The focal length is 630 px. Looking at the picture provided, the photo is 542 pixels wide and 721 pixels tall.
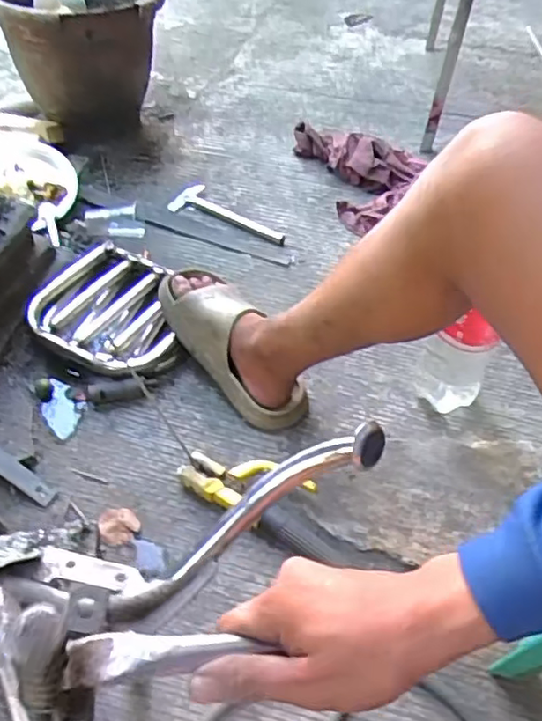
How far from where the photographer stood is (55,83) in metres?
1.287

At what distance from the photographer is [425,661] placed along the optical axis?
1.096 feet

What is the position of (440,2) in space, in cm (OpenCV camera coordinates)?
(55.6, -117.9, 204.0)

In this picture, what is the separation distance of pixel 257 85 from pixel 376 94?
31.2 cm

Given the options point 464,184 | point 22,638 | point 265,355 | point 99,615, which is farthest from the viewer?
point 265,355

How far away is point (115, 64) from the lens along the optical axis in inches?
49.17

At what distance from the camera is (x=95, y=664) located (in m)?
0.331

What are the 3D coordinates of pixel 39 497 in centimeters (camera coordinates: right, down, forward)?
(-29.5, 17.5, 80.1)

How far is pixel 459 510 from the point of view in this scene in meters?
0.809

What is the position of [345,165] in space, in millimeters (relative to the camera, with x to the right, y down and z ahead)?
(152, -401, 1276)

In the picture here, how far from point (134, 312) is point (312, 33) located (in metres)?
1.374

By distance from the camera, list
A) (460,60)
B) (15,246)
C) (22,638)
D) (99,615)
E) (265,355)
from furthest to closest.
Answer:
(460,60) > (15,246) > (265,355) > (99,615) > (22,638)

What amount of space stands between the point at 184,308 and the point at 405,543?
0.447 meters

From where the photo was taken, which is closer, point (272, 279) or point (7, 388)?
point (7, 388)

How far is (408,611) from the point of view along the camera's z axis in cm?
33.8

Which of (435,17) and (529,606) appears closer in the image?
(529,606)

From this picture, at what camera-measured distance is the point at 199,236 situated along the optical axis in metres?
1.179

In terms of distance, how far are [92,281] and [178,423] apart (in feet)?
1.024

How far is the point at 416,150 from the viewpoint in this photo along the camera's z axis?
4.574 ft

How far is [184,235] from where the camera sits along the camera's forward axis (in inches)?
46.59

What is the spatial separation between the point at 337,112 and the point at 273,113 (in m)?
0.154

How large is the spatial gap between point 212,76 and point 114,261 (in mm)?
867

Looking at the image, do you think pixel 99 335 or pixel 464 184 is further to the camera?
pixel 99 335
